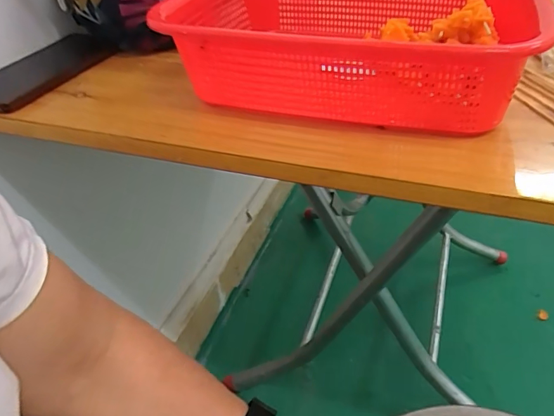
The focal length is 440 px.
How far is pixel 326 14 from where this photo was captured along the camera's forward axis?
1.685 ft

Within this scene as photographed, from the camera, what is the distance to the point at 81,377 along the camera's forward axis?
32.2cm

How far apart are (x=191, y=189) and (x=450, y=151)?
485mm

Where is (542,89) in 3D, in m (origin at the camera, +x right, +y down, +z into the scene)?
(0.254, -0.114, 0.379)

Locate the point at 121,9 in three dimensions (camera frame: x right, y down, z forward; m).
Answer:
(-0.166, -0.216, 0.481)

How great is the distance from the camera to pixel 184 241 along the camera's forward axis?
2.608 ft

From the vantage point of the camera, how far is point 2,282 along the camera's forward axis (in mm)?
247

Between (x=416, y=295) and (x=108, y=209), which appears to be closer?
(x=108, y=209)

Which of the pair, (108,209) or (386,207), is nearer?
(108,209)

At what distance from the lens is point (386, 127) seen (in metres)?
0.351

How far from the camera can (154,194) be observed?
0.727 meters

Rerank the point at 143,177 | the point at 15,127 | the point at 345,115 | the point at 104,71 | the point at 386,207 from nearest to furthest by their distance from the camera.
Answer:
the point at 345,115 < the point at 15,127 < the point at 104,71 < the point at 143,177 < the point at 386,207

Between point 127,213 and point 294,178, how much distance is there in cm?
47.1

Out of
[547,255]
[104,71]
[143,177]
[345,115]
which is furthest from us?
[547,255]

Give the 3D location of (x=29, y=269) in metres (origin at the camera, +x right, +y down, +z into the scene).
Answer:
(-0.133, 0.032, 0.266)

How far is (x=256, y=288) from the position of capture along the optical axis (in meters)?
1.170

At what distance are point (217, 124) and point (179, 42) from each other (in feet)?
0.248

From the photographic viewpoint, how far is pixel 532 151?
1.040 feet

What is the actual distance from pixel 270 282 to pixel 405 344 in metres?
0.497

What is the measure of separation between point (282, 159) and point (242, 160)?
3.5 centimetres

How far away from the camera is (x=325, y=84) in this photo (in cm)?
33.6

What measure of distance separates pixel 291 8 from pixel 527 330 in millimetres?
947

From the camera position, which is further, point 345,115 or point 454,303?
point 454,303
